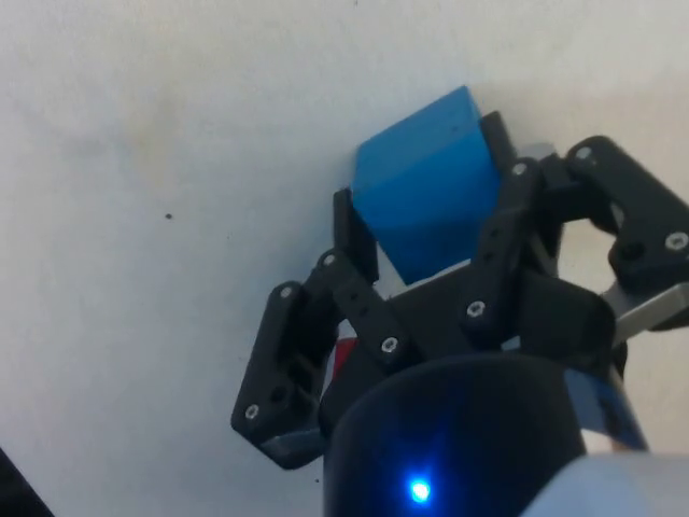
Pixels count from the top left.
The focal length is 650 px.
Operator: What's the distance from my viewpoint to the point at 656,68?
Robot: around 24.9 centimeters
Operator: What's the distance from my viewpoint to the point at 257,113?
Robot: around 26.8 centimeters
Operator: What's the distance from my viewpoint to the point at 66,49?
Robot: around 25.9 centimeters
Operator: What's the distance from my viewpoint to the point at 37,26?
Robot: around 25.5 centimeters
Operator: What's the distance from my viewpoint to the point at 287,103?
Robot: around 26.5 centimeters
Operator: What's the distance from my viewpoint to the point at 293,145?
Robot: around 27.5 centimeters
